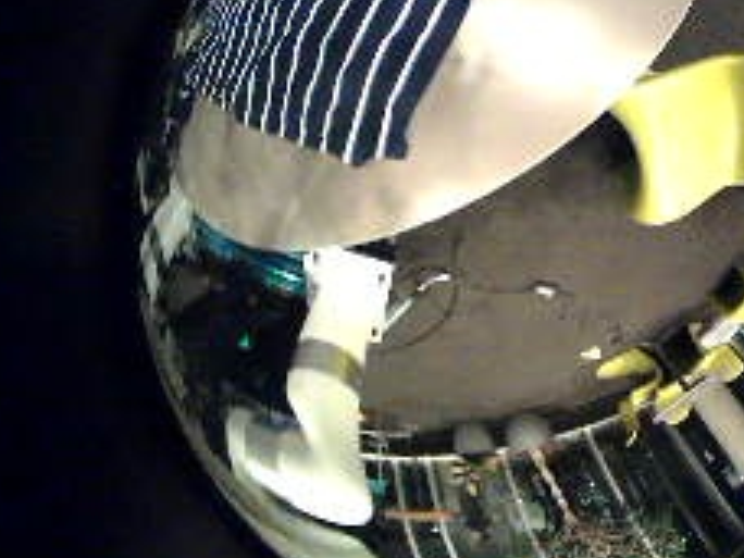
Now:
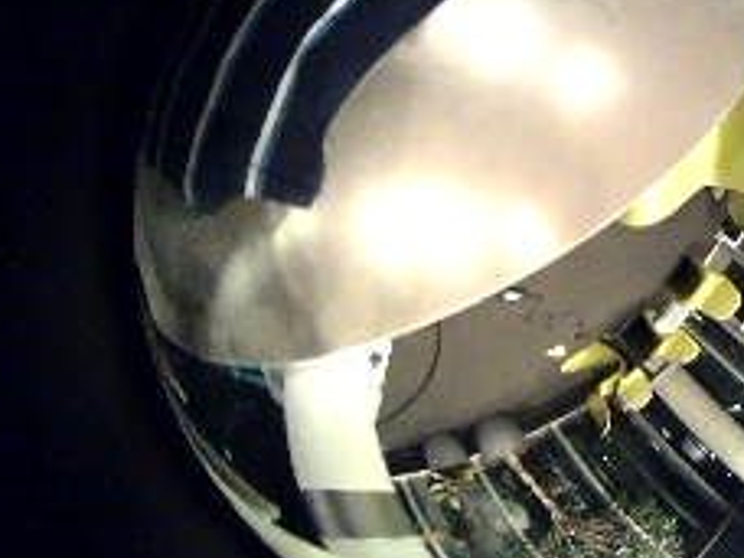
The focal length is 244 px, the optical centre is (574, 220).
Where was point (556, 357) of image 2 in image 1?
[591, 359]
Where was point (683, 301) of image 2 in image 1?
[730, 315]
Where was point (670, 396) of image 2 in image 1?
[707, 413]
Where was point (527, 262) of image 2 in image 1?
[450, 202]
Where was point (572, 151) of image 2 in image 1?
[462, 136]
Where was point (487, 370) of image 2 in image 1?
[521, 362]
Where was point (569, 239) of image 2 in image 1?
[477, 191]
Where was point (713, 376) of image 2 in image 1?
out of view
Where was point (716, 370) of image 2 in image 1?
out of view
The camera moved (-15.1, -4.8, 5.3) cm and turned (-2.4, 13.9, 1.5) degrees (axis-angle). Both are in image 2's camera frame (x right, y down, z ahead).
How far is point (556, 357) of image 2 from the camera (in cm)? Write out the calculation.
Same point in image 1: (591, 359)
Lens distortion: too large to triangulate
Depth ≈ 206.3 cm
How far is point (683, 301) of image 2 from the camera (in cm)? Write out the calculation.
Same point in image 1: (730, 315)
Lens distortion: too large to triangulate
Depth ≈ 240.7 cm
